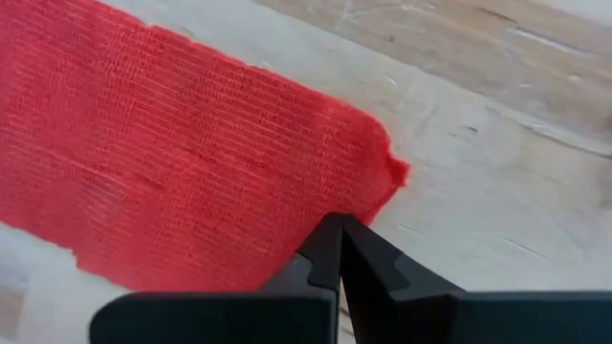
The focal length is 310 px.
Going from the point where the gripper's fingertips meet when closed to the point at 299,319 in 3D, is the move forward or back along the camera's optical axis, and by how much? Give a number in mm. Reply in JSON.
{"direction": "back", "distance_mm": 74}

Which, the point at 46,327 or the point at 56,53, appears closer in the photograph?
the point at 56,53

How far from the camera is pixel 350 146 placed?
0.103 metres

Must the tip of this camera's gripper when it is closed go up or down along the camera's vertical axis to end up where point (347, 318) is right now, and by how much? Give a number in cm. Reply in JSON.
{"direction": "down", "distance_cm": 3.7}

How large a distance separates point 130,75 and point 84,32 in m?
0.023

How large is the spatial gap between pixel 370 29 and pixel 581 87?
69 millimetres

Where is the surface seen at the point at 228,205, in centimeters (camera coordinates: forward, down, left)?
(11.3, 1.2, 3.1)

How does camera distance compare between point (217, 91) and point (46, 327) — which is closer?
point (217, 91)

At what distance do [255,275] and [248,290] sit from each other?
0.010 metres

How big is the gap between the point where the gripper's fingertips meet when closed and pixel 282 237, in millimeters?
22

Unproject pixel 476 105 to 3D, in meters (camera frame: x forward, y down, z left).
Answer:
(0.101, -0.022, -0.054)

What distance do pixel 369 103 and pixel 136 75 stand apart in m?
0.085

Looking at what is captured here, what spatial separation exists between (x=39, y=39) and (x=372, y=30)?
123mm

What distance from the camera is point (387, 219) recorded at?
11.1cm

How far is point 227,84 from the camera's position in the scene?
4.24 inches

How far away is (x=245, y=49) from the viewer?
107 mm

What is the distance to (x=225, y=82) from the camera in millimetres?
108

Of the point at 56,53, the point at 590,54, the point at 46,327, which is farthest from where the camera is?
the point at 46,327

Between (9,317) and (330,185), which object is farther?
(9,317)

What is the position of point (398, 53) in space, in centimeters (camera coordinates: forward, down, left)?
(10.1, -3.9, -2.8)

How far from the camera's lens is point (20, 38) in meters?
0.116

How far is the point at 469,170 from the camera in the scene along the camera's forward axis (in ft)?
0.344

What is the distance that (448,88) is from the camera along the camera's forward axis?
101 mm

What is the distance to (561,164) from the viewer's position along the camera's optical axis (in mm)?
101

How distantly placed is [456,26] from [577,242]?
0.273ft

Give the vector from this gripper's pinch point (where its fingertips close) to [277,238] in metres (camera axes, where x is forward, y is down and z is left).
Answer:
(0.003, 0.005, 0.023)

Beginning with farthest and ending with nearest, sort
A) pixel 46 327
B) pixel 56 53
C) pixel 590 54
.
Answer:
pixel 46 327 → pixel 56 53 → pixel 590 54
